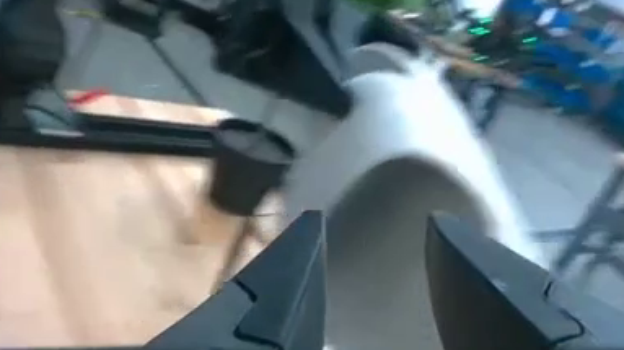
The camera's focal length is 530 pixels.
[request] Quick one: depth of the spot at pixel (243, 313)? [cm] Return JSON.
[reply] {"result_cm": 7}
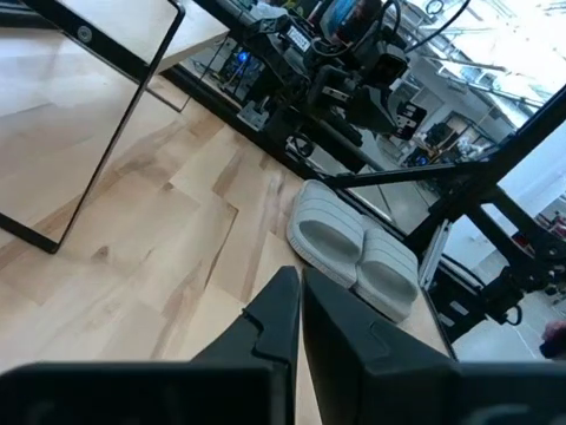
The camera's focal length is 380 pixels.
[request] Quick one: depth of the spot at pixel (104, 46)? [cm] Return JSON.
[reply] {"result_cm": 19}
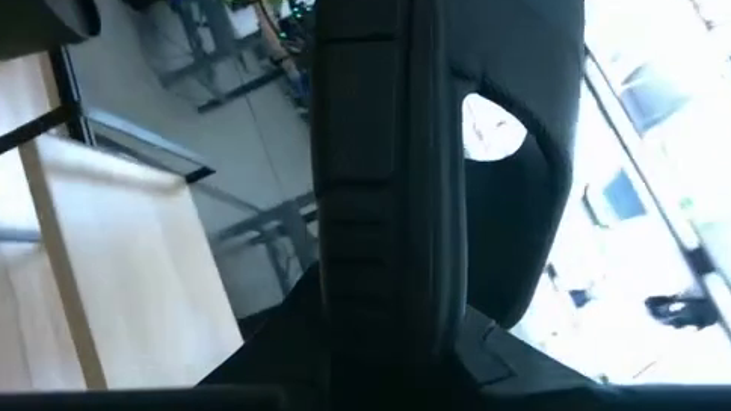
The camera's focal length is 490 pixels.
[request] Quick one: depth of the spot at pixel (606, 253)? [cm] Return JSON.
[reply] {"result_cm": 378}
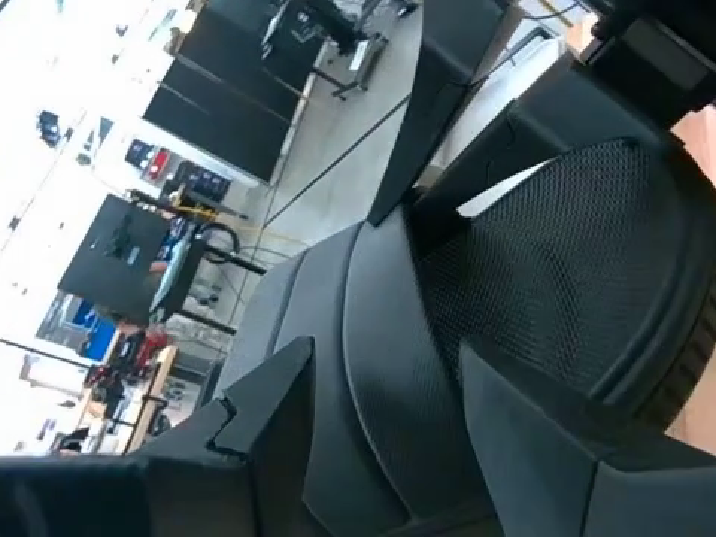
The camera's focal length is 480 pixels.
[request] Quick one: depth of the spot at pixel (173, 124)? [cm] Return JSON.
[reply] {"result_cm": 461}
